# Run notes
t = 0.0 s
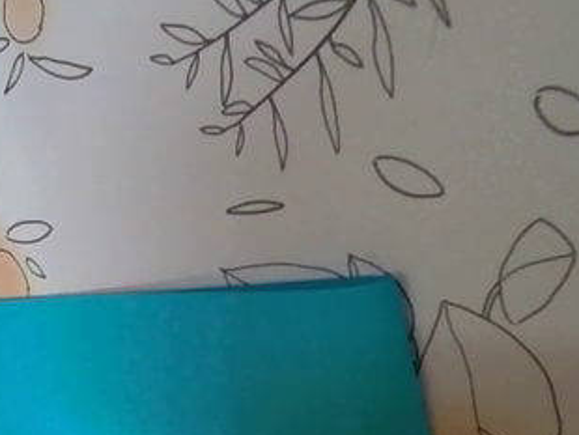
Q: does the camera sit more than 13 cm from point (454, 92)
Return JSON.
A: {"value": false}
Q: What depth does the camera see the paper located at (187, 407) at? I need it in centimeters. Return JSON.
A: {"value_cm": 9.6}
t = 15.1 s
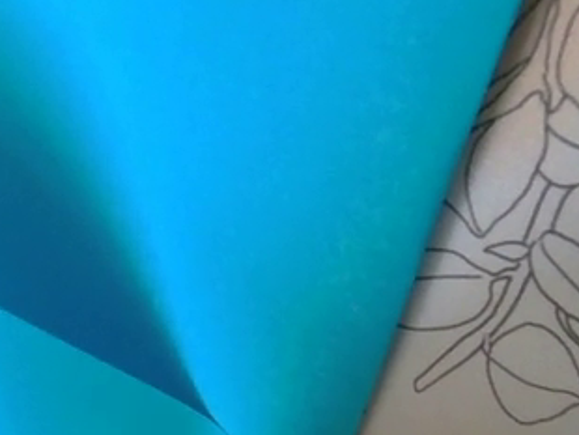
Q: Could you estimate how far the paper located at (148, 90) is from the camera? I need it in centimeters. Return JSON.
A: {"value_cm": 8.0}
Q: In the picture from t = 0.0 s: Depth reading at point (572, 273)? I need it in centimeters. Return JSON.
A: {"value_cm": 6.6}
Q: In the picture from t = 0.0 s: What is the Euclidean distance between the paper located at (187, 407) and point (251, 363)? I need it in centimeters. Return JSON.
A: {"value_cm": 1.4}
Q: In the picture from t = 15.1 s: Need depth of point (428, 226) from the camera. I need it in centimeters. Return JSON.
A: {"value_cm": 6.7}
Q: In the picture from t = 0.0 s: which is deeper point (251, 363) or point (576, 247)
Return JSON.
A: {"value": "point (251, 363)"}
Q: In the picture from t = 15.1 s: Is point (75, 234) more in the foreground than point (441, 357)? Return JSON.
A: {"value": false}
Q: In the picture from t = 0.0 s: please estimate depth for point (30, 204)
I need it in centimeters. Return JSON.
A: {"value_cm": 10.5}
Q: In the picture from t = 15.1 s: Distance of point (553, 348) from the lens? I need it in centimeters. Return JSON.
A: {"value_cm": 6.3}
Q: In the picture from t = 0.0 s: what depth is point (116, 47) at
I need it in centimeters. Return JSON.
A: {"value_cm": 8.9}
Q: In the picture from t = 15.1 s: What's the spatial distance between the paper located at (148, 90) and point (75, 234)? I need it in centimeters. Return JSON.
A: {"value_cm": 2.4}
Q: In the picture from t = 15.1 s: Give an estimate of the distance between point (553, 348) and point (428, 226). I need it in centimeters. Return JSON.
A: {"value_cm": 1.5}
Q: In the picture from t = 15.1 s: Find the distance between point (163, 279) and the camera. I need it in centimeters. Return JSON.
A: {"value_cm": 8.6}
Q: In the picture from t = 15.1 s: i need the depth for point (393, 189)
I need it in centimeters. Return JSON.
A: {"value_cm": 6.7}
